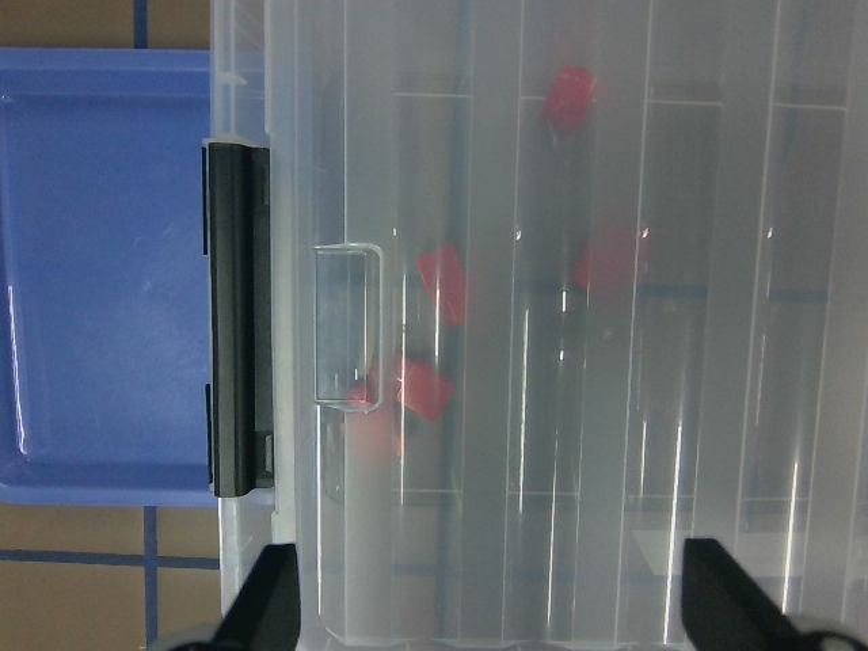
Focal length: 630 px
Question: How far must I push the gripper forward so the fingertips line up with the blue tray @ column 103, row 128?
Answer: About 12.6 inches.

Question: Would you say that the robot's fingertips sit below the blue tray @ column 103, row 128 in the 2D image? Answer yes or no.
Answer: Yes.

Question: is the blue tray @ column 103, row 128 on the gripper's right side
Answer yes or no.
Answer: no

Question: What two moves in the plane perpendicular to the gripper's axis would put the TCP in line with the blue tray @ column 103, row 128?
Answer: Left 10.2 inches / up 6.7 inches.

